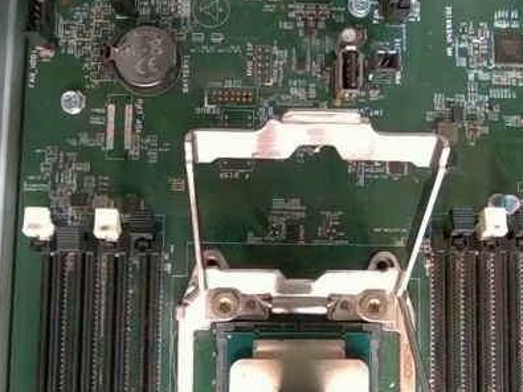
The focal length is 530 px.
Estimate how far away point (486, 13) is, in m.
0.180
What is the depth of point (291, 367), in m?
0.158
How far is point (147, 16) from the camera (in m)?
0.175
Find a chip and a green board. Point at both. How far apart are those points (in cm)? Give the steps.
Chip: pixel (509, 41), depth ~ 17.9 cm
Green board: pixel (489, 61), depth ~ 17.8 cm
Difference across the image ~ 1.0 cm
Depth difference = 17.9 - 17.8 = 0.1 cm
Straight-line distance = sqrt(difference across the image**2 + depth difference**2) = sqrt(1.0**2 + 0.1**2) = 1.0 cm
